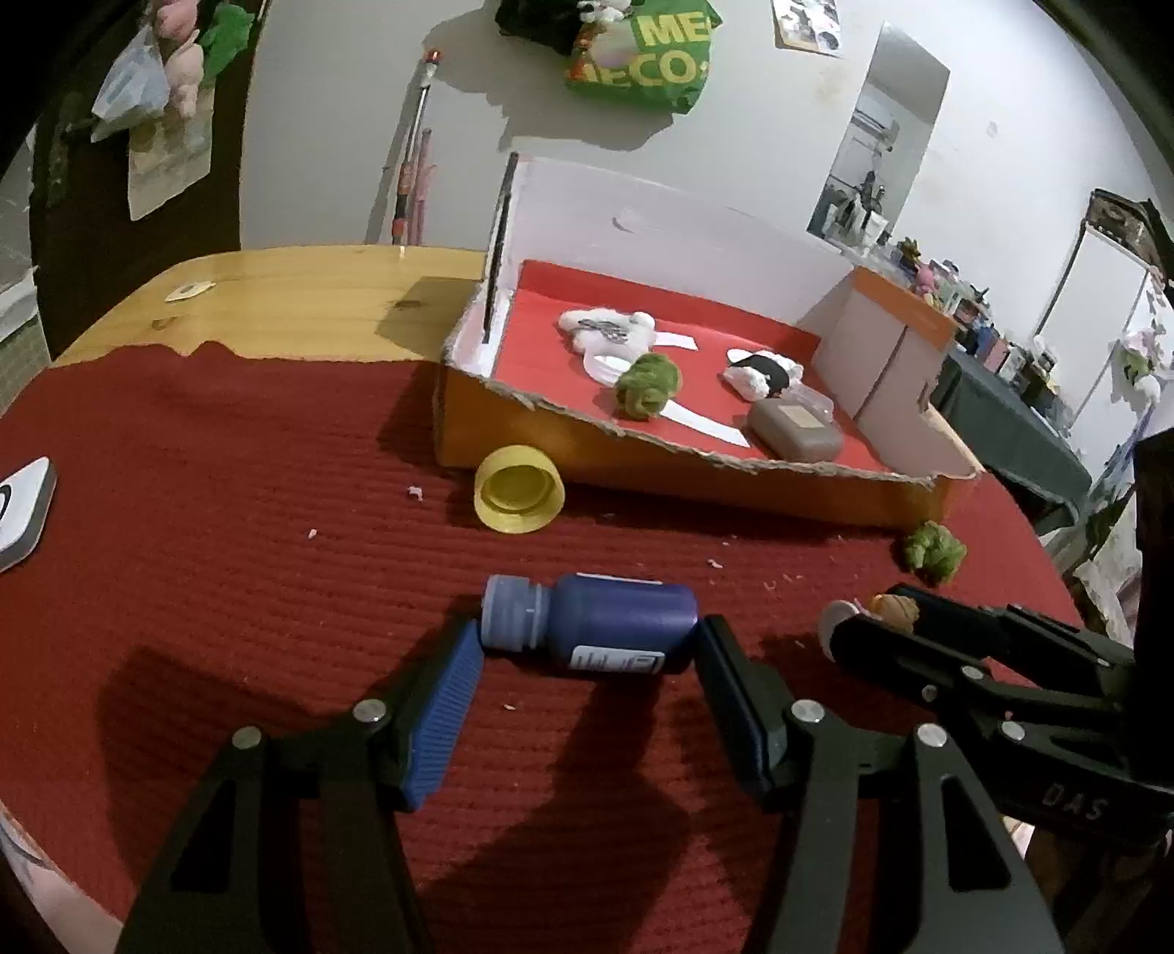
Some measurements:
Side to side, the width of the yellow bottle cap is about three centimetres.
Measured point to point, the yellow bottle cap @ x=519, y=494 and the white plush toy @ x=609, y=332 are fifteen centimetres apart.
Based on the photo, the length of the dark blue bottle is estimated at five centimetres.
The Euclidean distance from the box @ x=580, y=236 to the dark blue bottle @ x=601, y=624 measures twenty-eight centimetres.
